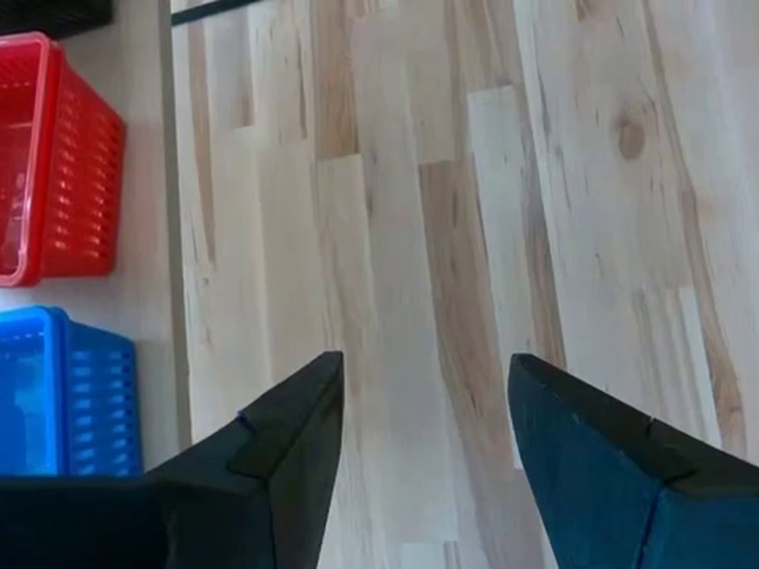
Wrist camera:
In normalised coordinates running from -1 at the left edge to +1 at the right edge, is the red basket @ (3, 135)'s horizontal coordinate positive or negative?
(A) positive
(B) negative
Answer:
B
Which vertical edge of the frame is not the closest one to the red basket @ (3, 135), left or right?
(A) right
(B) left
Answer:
A
